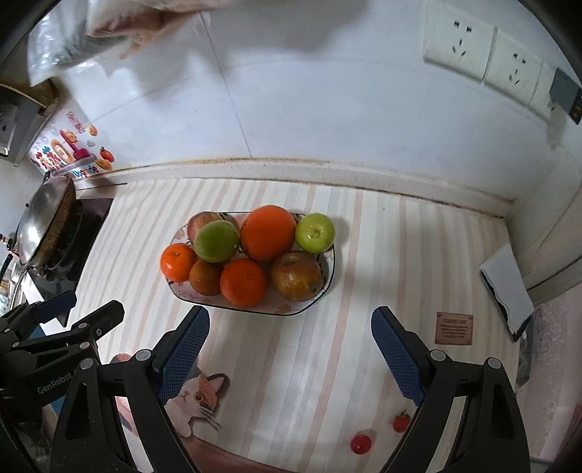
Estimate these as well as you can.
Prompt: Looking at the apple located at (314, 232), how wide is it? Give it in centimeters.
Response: roughly 4.9 centimeters

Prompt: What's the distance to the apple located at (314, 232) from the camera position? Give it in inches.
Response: roughly 10.7 inches

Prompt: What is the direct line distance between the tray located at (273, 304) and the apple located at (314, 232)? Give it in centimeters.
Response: roughly 10.9 centimeters

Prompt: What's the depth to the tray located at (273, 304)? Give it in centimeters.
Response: roughly 29.3 centimeters

